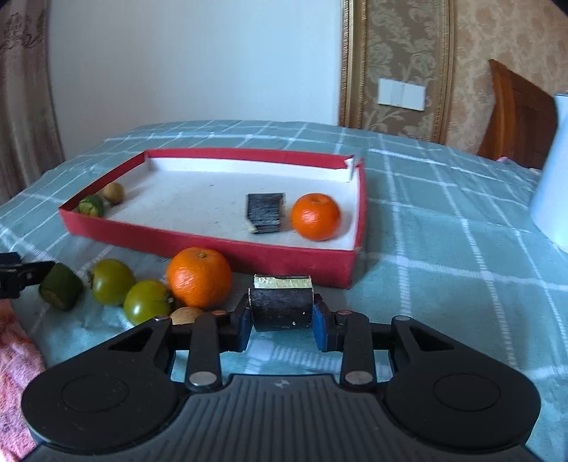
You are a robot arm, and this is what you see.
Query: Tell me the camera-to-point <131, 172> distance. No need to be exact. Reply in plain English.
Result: Point <131, 172> sits about 0.34 meters away.
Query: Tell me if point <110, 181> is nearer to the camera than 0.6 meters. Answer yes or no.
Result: Yes.
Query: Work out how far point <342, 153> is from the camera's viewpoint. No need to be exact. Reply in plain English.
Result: Maybe 0.43 meters.
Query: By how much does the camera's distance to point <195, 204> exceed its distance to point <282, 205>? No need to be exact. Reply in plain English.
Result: Point <195, 204> is 0.06 meters farther back.
